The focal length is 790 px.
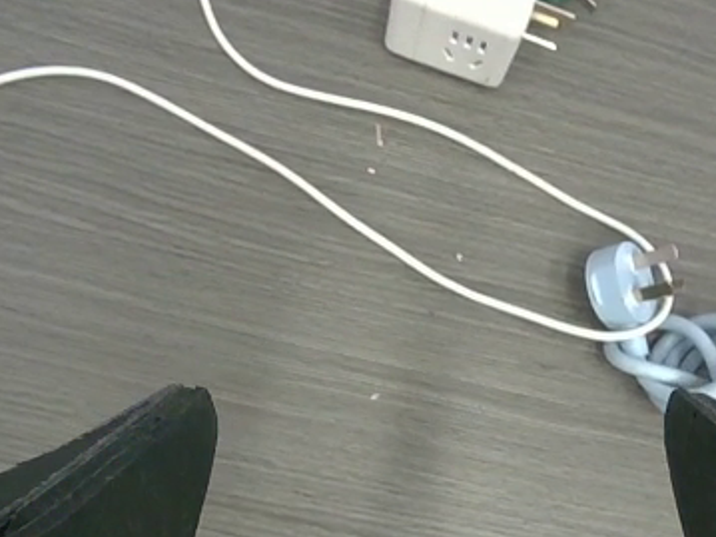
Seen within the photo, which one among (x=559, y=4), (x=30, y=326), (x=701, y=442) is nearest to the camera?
(x=701, y=442)

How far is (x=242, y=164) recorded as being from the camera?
35.5cm

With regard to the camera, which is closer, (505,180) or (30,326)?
(30,326)

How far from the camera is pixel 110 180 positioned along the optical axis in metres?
0.350

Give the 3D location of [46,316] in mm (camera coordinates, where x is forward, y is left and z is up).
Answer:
(334, 125, -20)

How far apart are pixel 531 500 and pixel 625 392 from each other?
0.064 m

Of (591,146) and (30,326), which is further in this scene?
(591,146)

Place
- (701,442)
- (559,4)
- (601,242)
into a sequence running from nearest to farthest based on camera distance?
(701,442), (601,242), (559,4)

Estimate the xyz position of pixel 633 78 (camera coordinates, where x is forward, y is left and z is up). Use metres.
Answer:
(0.378, -0.136, 0.094)

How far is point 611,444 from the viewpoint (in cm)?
32.9

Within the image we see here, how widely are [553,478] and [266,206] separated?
17.1 centimetres

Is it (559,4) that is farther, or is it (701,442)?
(559,4)

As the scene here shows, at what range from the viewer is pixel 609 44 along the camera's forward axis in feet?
1.254

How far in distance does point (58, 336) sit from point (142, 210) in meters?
0.062

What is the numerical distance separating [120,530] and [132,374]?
22.7cm

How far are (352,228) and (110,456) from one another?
247mm

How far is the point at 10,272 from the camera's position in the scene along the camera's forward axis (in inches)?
13.31

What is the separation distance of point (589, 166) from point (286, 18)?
157mm

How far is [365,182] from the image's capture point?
0.356 metres

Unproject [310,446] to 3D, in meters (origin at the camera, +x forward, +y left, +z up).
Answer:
(0.324, 0.019, -0.073)

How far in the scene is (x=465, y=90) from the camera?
0.371 m

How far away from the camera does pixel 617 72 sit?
378mm

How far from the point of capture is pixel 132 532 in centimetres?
11.4
